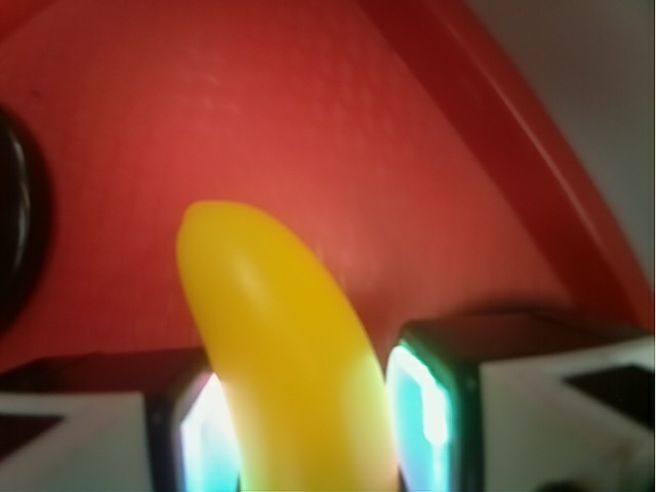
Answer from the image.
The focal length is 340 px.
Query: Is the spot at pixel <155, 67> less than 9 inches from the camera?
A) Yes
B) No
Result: A
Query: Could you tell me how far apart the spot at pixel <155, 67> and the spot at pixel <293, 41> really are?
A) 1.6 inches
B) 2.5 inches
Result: A
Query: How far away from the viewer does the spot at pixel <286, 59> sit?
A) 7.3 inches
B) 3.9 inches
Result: B
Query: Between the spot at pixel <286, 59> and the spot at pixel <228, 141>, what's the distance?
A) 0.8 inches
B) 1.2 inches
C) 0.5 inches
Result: B
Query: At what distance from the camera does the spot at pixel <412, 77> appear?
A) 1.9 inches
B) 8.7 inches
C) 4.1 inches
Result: C
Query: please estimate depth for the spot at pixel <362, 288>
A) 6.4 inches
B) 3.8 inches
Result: B
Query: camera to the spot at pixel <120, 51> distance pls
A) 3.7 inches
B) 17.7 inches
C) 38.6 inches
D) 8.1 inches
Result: A
